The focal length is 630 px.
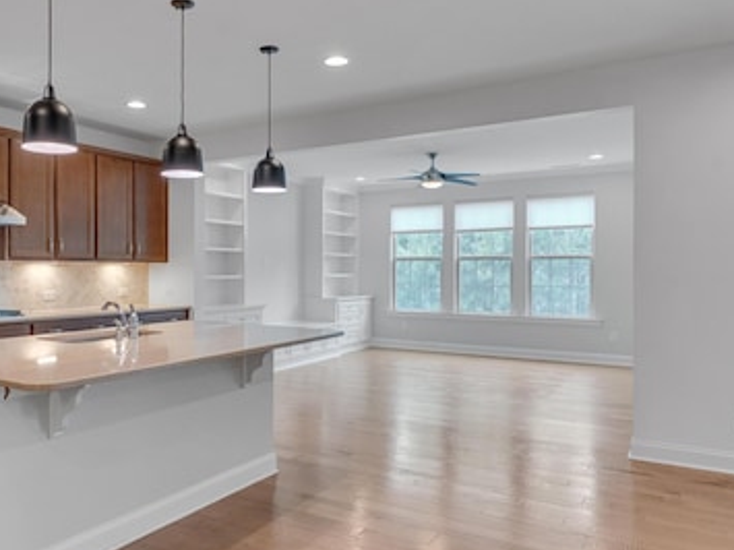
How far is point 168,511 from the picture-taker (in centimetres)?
313

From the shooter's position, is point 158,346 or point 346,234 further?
point 346,234

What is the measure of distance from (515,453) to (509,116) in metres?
2.51

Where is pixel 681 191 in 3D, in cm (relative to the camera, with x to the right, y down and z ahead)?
(204, -55, 459)

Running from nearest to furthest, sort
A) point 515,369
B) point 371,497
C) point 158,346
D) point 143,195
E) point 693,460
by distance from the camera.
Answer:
1. point 158,346
2. point 371,497
3. point 693,460
4. point 143,195
5. point 515,369

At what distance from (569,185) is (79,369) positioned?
8425 mm

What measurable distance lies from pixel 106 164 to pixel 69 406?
397 cm

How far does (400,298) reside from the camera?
35.5ft

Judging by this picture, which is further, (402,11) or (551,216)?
(551,216)

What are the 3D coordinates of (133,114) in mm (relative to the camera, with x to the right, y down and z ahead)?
(-2199, -1507, 5633)

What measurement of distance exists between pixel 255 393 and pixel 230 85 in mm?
2438

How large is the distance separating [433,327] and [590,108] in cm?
603

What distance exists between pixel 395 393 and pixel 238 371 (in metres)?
3.32

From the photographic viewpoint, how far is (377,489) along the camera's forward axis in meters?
3.81

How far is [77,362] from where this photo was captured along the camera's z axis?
2458 mm

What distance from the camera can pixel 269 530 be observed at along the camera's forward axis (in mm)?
3117

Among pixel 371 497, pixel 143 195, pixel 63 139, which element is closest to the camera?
pixel 63 139

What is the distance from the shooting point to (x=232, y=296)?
7.96m

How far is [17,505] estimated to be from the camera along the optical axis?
234cm

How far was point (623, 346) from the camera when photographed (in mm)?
9254

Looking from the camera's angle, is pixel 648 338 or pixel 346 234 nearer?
pixel 648 338

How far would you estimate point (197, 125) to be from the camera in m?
6.13

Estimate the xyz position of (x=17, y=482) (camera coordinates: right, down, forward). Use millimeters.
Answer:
(-1413, 844, 2339)
